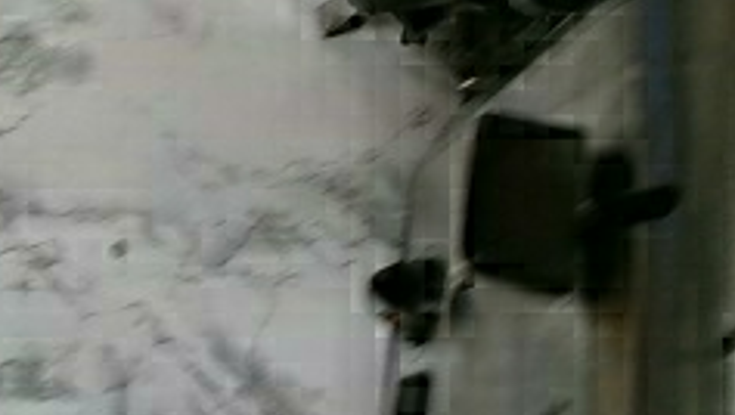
Q: Point column 317, row 218 is how far from the camera?
A: That's 36.5 centimetres.
Q: Give the 3D distance separating point column 519, row 404 and point column 615, row 407.
A: My estimate is 3.3 centimetres.
Q: When you look at this picture and think about how far things are from the camera, which would you say is nearer, point column 227, row 13 or point column 519, row 404?
A: Going with point column 519, row 404.
Q: Depth of point column 296, row 261 from the viewer?
A: Looks like 35.8 centimetres.
Q: Along the viewing direction, how far away is point column 659, row 162?
A: I'd say 21.5 centimetres.
Q: Point column 615, row 407 is how far from the camera?
A: Estimated at 20.4 centimetres.
